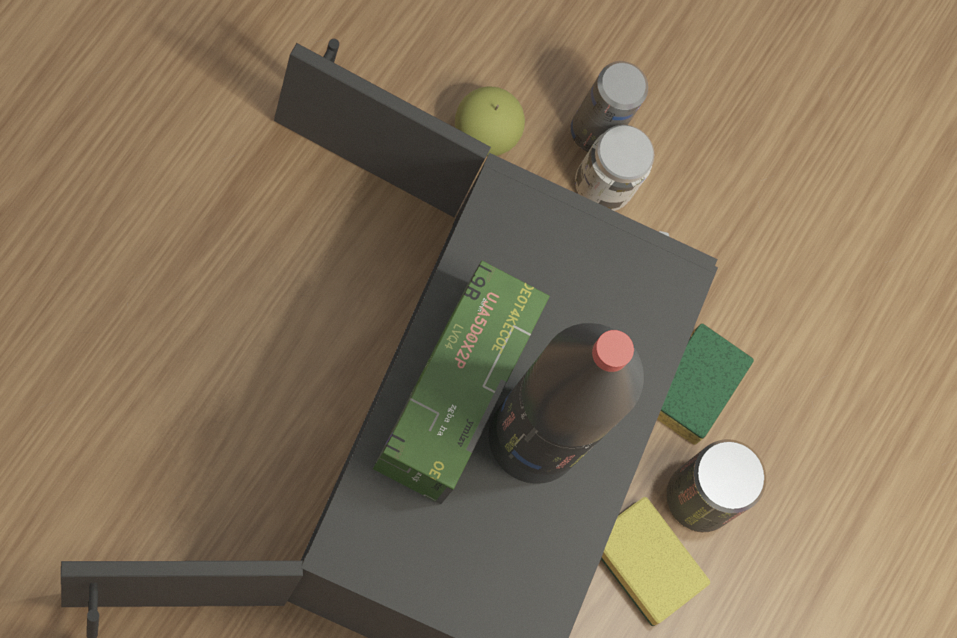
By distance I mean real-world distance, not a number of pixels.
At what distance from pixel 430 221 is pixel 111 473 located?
421mm

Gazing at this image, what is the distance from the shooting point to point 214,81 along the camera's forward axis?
7.276 ft

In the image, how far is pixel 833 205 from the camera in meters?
2.31

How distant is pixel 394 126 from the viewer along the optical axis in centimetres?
208.6

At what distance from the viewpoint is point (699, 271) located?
6.763ft

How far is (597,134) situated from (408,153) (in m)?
0.22

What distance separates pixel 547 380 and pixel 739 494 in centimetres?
40.2

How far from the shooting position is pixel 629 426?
6.574ft

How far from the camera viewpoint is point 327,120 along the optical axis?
7.051 ft

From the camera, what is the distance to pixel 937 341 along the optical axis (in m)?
2.28

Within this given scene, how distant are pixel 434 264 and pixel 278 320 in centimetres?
17.4

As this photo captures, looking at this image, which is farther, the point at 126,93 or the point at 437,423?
the point at 126,93

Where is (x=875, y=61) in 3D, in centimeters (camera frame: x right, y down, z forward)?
(44.2, -28.6, 236.6)

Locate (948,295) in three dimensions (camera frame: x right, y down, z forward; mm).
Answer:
(508, -25, 2301)

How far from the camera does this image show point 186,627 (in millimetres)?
2054

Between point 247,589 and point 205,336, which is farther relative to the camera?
point 205,336

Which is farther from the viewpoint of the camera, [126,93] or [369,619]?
[126,93]
